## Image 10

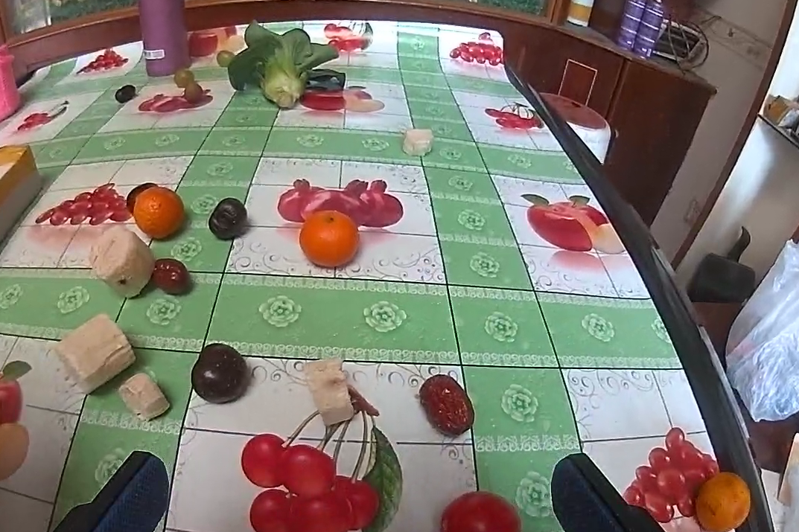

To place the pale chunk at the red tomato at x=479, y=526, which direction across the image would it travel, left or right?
Right
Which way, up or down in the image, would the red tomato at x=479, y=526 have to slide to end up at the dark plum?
Up
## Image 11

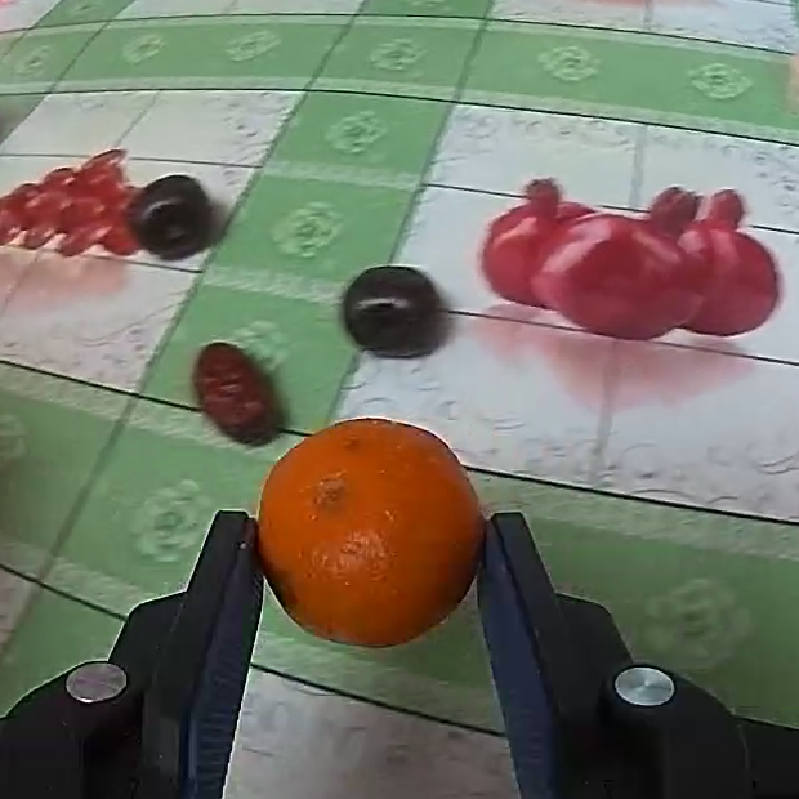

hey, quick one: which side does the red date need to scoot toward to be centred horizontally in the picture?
Right
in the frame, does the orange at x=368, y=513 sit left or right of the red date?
Right
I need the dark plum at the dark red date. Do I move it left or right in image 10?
Right
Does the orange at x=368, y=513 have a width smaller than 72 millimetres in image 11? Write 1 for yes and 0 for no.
1
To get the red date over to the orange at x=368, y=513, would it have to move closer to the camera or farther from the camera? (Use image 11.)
Closer
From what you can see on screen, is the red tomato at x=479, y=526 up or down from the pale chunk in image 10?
Down
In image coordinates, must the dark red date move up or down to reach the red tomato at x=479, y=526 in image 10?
Down
